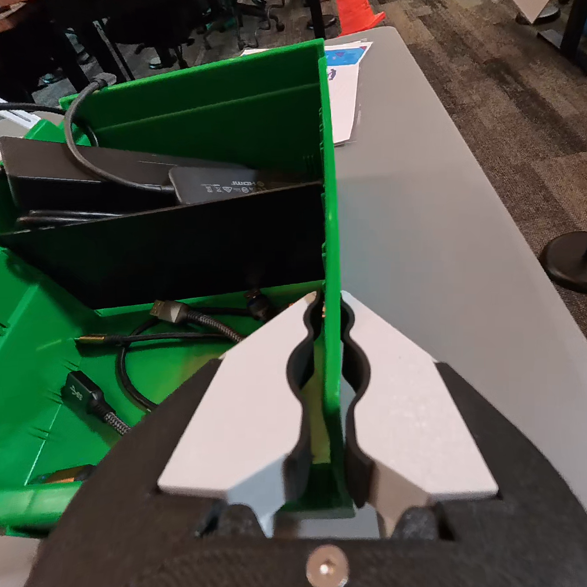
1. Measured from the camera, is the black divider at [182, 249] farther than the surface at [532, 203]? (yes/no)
no
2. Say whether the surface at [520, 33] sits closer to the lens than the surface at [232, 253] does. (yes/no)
no
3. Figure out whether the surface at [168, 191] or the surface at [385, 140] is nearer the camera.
surface at [168, 191]
